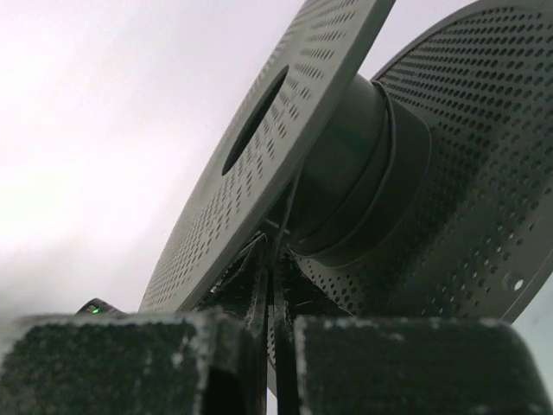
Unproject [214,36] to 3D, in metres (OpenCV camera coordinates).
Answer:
(-0.098, -0.270, 0.585)

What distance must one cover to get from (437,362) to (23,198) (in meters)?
0.717

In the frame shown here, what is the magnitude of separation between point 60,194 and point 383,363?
0.678 m

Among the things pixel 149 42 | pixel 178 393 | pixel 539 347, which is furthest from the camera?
pixel 149 42

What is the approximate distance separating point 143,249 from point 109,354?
2.013 feet

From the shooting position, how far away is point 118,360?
0.105 feet

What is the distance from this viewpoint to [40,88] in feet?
1.932

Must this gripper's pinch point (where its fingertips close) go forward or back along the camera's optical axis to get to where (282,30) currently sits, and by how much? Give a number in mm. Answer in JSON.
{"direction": "forward", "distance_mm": 435}

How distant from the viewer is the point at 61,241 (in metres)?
0.608

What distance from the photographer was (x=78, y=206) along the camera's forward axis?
0.604 metres

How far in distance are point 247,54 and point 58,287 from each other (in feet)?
1.626

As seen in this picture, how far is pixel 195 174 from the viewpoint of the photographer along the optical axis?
1.968ft

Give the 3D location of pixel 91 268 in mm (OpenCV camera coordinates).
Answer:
(-309, 101, 612)

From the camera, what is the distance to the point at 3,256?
0.612 metres

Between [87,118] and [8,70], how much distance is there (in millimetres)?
149

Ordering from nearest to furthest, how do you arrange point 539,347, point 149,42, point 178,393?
point 178,393
point 539,347
point 149,42

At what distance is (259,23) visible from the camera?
23.02 inches

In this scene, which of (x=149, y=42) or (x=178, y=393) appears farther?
(x=149, y=42)

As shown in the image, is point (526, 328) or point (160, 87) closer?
point (526, 328)

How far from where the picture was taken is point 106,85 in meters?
0.588

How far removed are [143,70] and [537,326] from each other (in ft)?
2.051

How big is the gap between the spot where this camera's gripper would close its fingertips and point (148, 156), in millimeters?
503

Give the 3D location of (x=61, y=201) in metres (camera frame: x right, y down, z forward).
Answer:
(-0.354, -0.011, 0.603)

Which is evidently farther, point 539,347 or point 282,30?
point 282,30

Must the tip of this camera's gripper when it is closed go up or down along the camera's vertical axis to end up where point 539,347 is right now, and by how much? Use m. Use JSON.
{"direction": "down", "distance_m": 0.122}

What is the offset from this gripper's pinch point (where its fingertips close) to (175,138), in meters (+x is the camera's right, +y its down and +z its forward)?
(-0.160, -0.128, 0.447)

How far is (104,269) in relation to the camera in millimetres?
611
